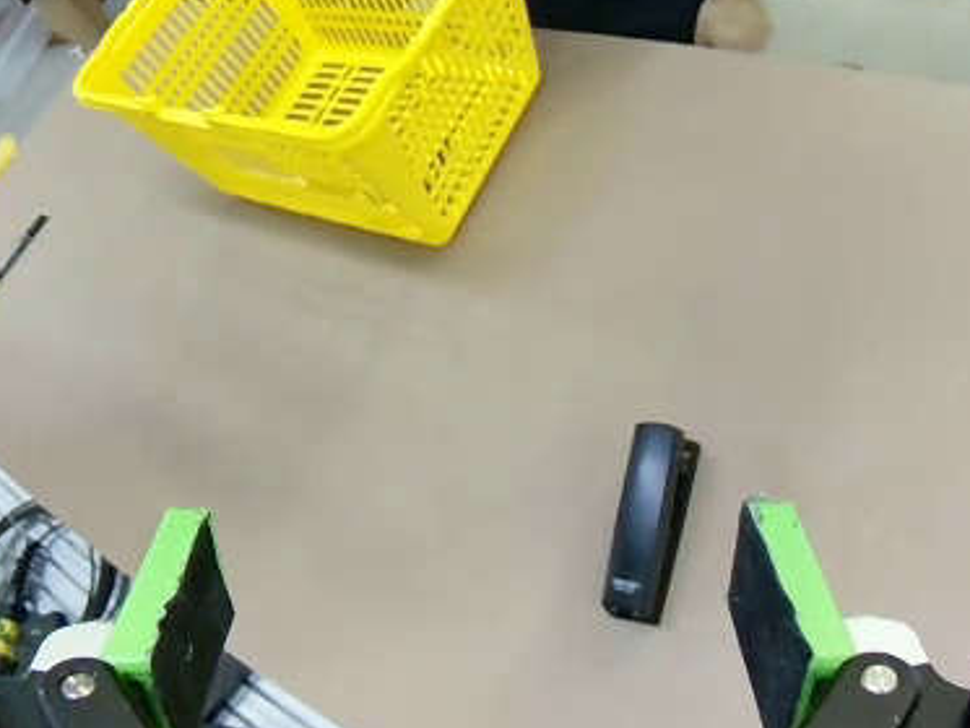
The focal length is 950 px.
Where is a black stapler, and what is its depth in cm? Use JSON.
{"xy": [661, 469], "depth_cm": 53.3}
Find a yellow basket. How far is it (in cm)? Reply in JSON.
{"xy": [331, 53], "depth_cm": 94.5}
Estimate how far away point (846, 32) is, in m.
1.911
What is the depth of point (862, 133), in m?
0.660
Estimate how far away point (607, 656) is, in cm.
53.1
